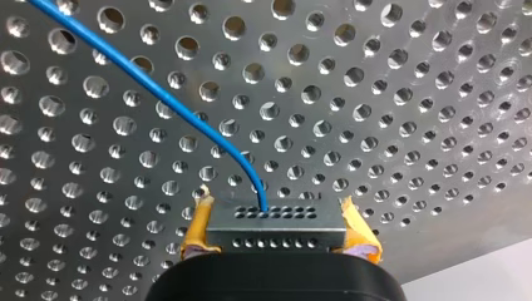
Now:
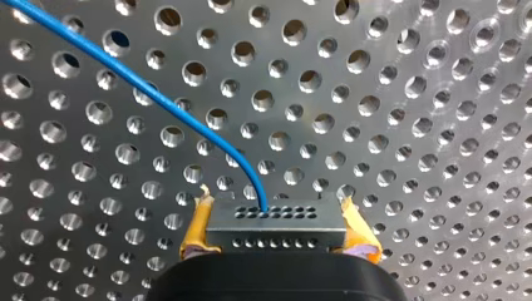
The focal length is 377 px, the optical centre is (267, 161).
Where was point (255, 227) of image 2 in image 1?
moved
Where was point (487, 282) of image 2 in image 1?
[456, 149]
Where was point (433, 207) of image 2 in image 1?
[392, 37]
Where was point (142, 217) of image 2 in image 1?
[20, 35]
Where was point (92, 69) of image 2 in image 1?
out of view
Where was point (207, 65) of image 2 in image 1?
out of view
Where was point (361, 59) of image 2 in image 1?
out of view
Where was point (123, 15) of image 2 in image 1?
out of view
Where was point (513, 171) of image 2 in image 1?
out of view
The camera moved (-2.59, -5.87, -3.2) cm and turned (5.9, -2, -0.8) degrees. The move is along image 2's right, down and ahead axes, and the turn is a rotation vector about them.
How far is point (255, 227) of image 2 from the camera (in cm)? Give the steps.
Match in image 1: it moved, so can't triangulate
Depth by eye ≈ 11.0 cm
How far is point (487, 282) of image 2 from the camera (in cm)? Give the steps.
Match in image 1: (456, 149)
Lens distortion: small
Corrected for the turn = (456, 149) rotated by (-5.9, 2, 0.8) degrees = (473, 191)
Shift in y = 191 - 282 = -91 px
Pixels from centre = 191 - 161 = 30 px
Depth = (focal length · move down - pixels from centre · move ahead) / shift = (377 · (-5.87) - 30 · (-3.2)) / (-91) = (-2212.99 - (-96)) / (-91) = -2116.99 / (-91) = 23.3 cm
